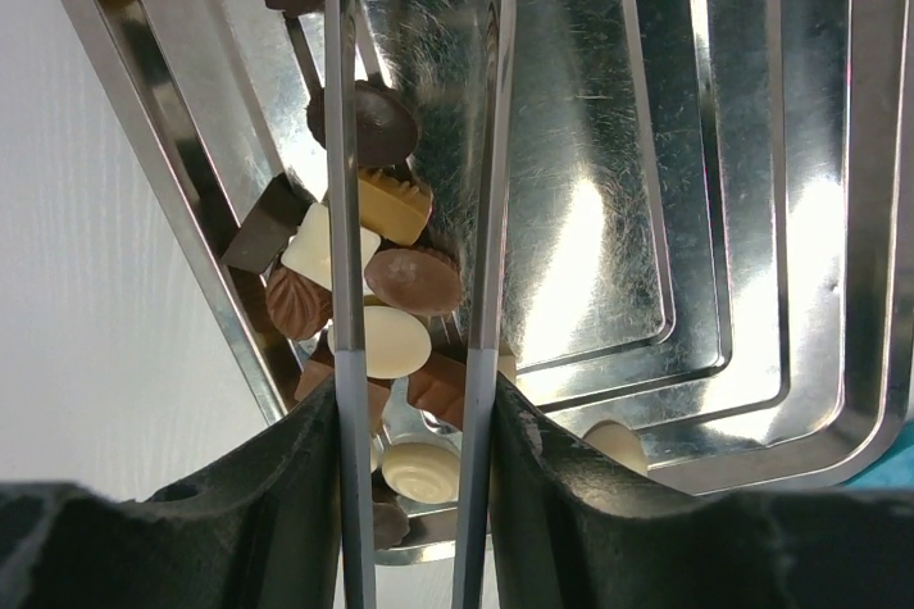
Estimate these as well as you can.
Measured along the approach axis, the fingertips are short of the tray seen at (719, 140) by 8.7 centimeters.
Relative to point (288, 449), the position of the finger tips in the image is higher.
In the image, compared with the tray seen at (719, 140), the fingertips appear lower.
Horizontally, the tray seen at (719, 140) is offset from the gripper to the right.
